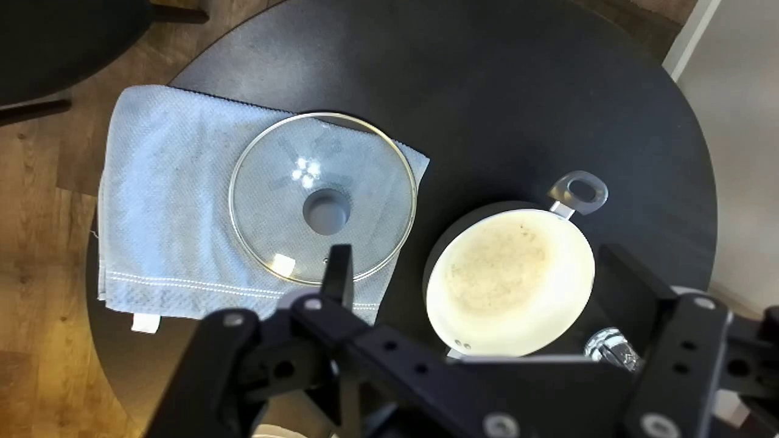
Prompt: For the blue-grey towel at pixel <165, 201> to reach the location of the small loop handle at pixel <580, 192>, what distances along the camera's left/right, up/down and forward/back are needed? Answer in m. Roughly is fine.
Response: right 0.59 m, up 0.02 m, forward 0.06 m

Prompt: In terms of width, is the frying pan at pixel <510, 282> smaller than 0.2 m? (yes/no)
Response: no

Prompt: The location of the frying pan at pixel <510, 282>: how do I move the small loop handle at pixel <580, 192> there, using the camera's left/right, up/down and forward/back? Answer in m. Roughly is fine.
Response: left 0.09 m, down 0.15 m, forward 0.08 m

